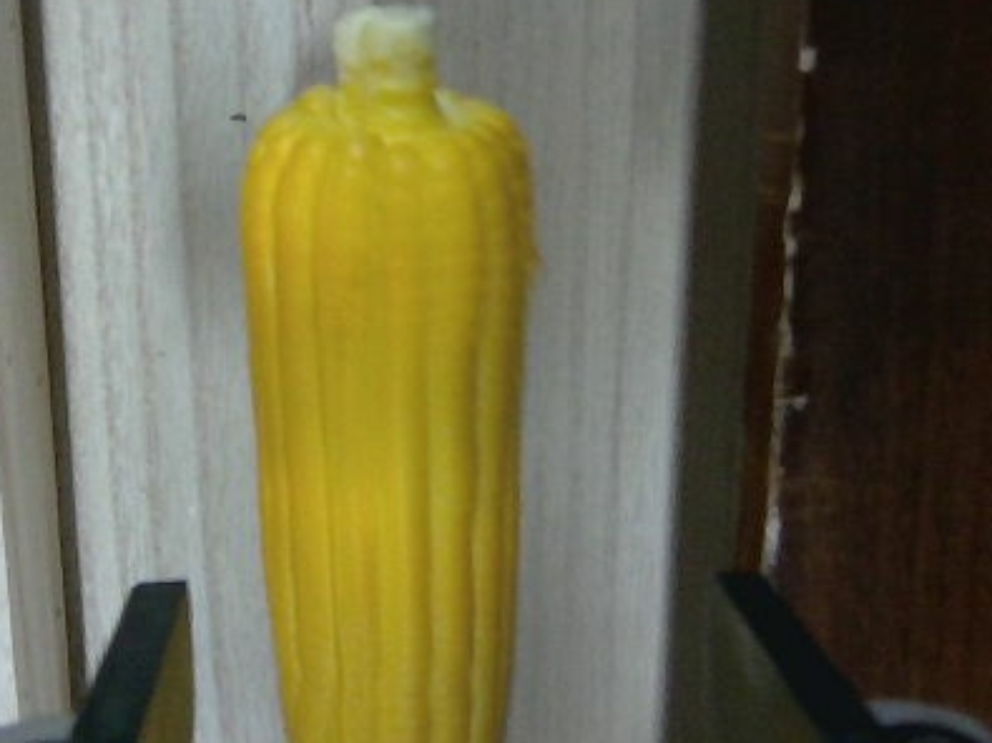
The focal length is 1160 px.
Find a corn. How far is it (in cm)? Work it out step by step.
Location: (388, 181)
Opposite edges: (256, 417), (517, 402)
Size in pixels = √((517 - 256)² + (417 - 402)²) = 261 px
Actual size ≈ 4.8 cm
Distance = focal length · actual size / size in pixels = 1160 · 4.8 / 261 = 21.3 cm
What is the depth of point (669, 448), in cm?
24.9
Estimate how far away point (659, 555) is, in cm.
25.4
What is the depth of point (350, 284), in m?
0.20
